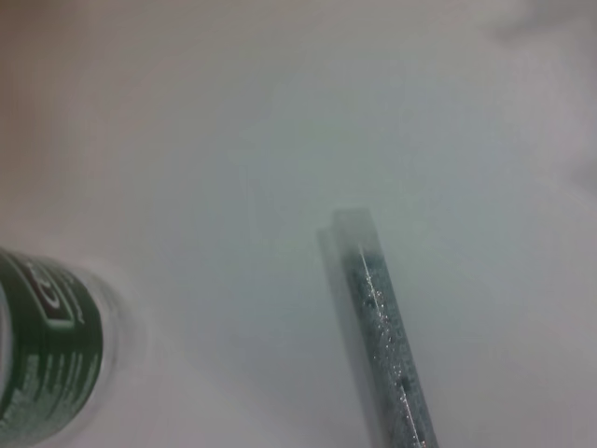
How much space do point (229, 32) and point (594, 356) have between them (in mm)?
176

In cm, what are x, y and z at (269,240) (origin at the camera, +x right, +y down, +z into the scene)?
(-0.8, 0.5, 20.6)

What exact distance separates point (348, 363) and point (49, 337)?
98 millimetres

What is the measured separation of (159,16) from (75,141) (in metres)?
0.059

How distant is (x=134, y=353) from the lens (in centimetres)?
20.1

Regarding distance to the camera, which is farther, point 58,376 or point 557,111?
point 557,111

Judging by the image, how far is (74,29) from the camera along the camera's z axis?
0.742ft

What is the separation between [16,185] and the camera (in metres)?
0.215

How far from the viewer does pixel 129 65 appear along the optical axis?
0.222 m

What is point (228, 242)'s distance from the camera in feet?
0.678

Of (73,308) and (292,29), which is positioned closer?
(73,308)

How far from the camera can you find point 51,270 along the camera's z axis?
0.165m

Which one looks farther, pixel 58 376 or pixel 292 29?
pixel 292 29

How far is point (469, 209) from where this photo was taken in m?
0.204

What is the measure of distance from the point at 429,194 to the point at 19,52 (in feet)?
0.550

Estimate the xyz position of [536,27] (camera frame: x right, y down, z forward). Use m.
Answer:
(0.092, -0.075, 0.217)

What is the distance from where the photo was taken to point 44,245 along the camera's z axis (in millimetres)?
210

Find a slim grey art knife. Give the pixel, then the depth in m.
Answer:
[382,336], 0.197 m
